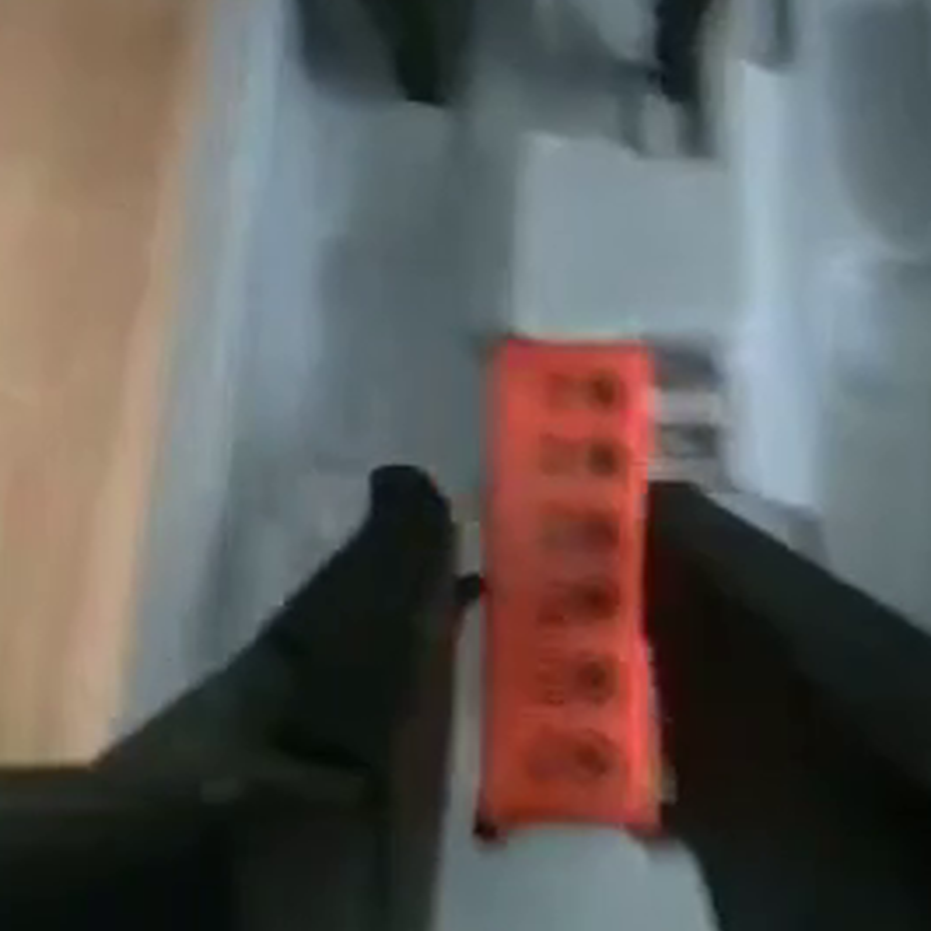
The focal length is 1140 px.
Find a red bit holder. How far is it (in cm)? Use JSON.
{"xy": [572, 628], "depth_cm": 10.4}
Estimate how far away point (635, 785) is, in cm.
9.7
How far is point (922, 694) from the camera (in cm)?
6.5
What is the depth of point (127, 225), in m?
0.15
